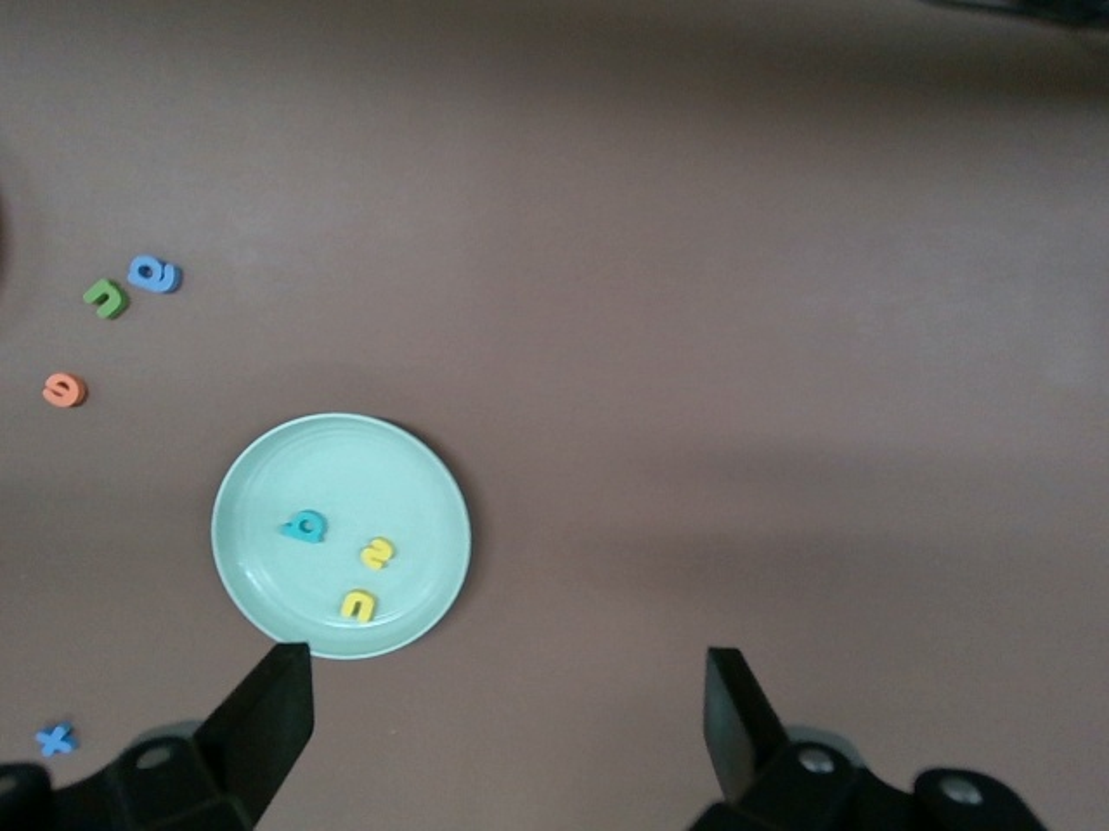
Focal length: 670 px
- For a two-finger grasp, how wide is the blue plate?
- 0.20 meters
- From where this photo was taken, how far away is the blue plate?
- 0.53 meters
